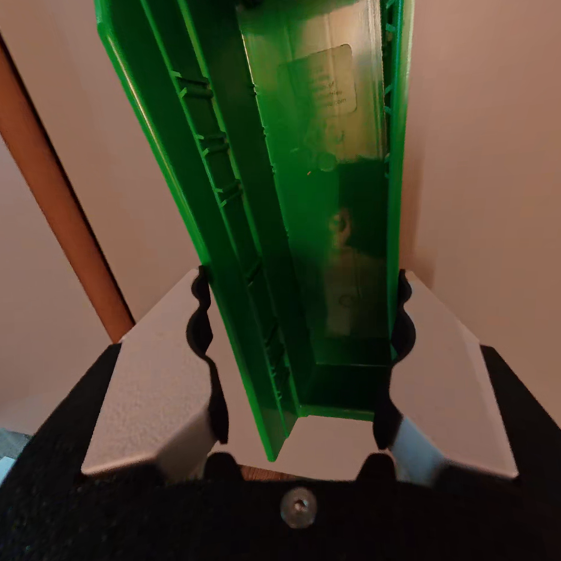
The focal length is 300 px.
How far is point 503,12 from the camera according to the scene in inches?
5.82

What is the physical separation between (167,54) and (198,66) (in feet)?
0.07

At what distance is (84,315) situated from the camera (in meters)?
0.32

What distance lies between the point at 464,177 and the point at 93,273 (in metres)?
0.32

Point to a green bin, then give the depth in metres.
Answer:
(160,56), 0.131 metres

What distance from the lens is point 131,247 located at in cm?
29.1

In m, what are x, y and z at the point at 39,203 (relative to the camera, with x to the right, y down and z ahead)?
(-0.194, -0.060, 0.267)

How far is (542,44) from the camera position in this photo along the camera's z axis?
14.8cm

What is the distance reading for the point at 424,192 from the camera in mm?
194

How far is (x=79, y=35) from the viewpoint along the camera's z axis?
217mm

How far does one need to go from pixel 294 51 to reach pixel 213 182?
0.293 ft

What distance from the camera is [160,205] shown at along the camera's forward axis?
26.0 cm

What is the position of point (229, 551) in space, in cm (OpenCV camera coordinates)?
(-0.7, 4.1, 4.3)

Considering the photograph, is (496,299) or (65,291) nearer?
(496,299)

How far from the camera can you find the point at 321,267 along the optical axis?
0.22 meters

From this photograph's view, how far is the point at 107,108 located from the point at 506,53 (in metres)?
0.25

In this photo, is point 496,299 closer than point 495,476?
No
